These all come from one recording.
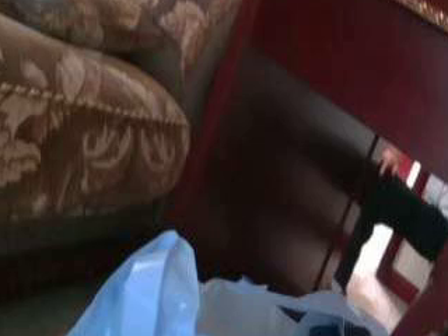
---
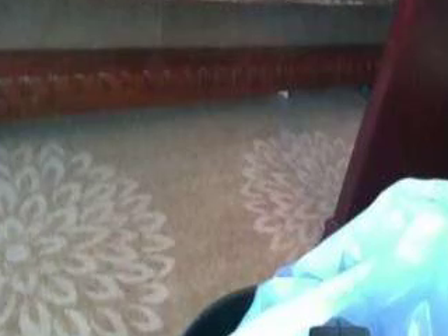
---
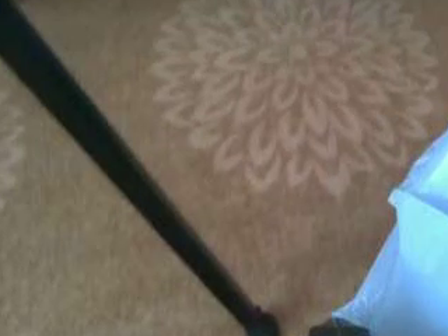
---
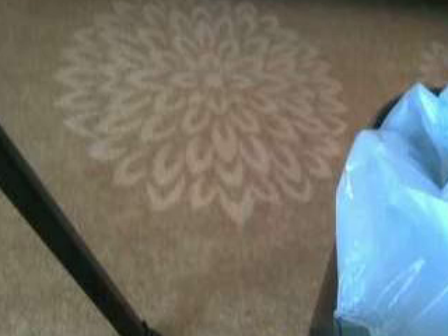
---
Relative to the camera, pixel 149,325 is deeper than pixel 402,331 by 0.31 m.
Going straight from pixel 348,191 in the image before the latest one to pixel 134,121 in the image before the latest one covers 0.29 m.
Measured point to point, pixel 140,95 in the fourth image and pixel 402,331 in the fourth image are 0.57 m apart.
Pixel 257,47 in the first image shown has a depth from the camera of 0.65 m.
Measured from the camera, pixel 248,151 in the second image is 1.03 m away.
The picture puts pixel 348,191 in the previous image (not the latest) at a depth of 0.56 m.
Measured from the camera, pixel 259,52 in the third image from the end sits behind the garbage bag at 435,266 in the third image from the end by 0.80 m.
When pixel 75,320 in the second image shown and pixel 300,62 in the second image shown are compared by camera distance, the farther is pixel 300,62 in the second image shown.
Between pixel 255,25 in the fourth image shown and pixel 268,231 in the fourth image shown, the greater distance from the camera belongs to pixel 255,25 in the fourth image shown.
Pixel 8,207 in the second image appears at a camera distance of 0.79 m.
